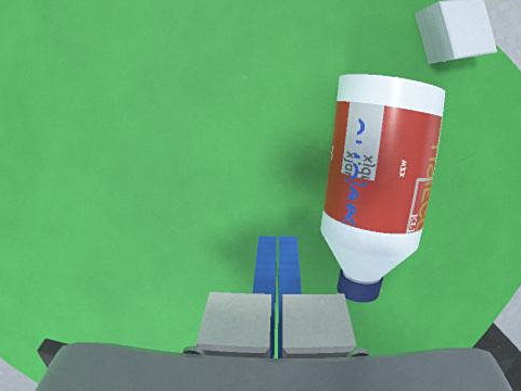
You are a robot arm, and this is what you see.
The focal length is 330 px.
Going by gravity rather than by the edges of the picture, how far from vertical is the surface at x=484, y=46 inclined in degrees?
89°
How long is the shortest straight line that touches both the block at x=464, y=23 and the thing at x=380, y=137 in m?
0.025 metres
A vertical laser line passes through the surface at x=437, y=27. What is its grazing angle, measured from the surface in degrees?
0°
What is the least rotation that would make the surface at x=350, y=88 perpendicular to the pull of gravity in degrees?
67°
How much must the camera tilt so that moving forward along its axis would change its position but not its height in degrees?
75°
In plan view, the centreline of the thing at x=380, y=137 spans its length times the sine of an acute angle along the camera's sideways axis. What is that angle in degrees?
5°
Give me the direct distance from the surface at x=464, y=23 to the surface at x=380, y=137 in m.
0.103 metres
